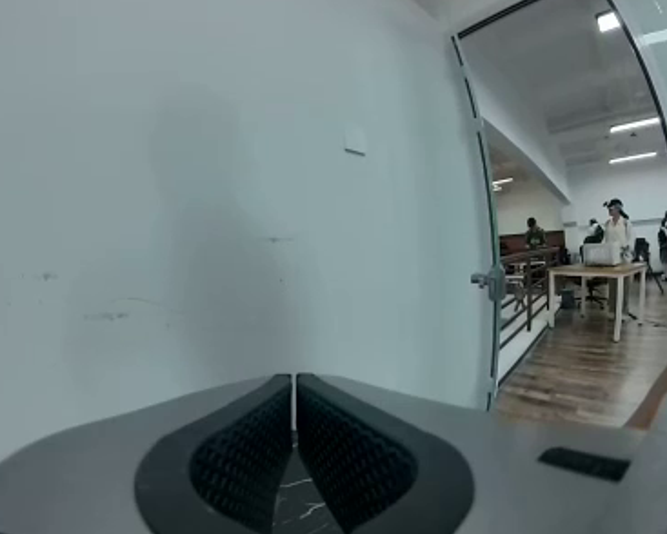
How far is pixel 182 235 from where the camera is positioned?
51.3cm

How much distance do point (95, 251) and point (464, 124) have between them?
1.681 metres

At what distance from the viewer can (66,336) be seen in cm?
36.9

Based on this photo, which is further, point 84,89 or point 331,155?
point 331,155

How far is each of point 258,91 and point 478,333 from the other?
1505 millimetres

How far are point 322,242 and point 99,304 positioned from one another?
21.67 inches

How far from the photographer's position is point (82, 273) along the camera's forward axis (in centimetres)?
39.0

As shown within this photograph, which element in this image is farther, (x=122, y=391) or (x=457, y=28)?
(x=457, y=28)

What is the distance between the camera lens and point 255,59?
23.27 inches

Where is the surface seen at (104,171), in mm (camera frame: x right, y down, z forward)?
(-440, -182, 402)

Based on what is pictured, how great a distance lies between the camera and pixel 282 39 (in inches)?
25.15

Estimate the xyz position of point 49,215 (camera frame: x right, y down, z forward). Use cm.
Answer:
(-51.6, -8.8, 34.1)

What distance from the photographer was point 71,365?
0.373 metres

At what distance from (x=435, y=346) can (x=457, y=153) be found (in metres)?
0.914

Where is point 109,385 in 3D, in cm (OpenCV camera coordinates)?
(-43.5, 25.0, 42.0)

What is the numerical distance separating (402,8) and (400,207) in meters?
1.104

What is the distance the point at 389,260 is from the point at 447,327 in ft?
1.669

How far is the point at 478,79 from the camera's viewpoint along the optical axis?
217.3cm

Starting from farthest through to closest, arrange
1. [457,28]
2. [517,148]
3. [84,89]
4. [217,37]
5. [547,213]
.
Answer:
[547,213] > [517,148] > [457,28] > [217,37] > [84,89]

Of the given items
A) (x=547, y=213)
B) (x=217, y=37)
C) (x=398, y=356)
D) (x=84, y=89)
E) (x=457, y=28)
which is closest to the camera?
(x=84, y=89)

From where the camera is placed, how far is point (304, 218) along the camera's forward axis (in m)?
0.704

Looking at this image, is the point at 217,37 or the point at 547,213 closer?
the point at 217,37

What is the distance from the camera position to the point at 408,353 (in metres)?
0.997
